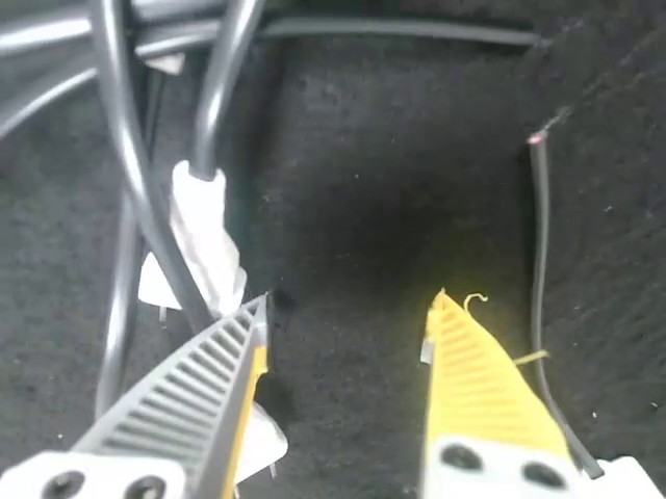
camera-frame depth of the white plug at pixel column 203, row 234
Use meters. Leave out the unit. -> 0.103
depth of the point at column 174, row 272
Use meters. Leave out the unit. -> 0.102
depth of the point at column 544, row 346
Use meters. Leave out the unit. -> 0.134
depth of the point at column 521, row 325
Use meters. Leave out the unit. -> 0.130
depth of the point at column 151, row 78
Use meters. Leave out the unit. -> 0.093
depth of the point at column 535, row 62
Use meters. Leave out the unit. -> 0.095
